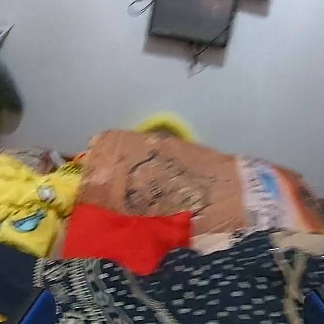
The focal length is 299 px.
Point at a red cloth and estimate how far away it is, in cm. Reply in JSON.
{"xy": [125, 238], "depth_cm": 54.3}
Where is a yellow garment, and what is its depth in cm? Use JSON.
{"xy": [9, 203], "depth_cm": 48.8}
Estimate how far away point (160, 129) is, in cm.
157.4
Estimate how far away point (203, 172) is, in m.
0.84
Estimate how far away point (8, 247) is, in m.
0.42
